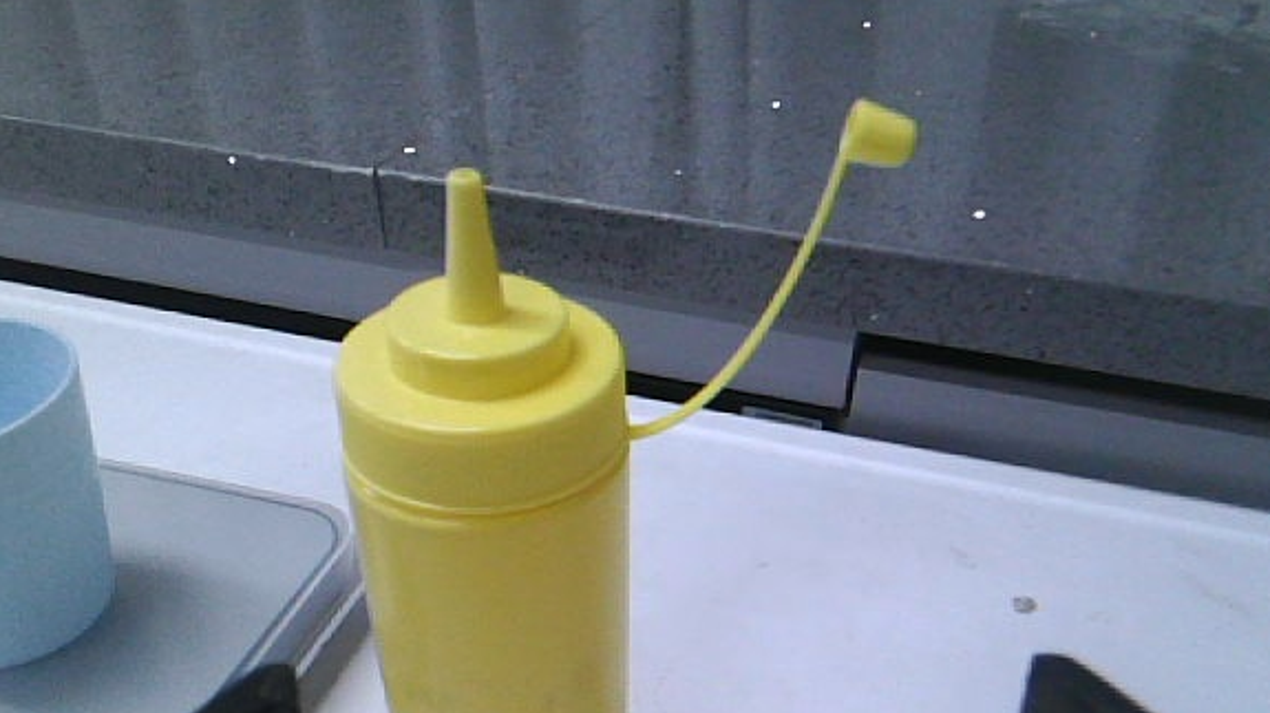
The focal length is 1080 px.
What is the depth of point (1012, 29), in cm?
74.3
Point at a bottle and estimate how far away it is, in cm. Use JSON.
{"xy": [482, 387], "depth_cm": 21.5}
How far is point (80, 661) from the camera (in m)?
0.325
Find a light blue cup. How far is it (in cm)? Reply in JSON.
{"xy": [36, 552], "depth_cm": 30.0}
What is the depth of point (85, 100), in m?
0.556
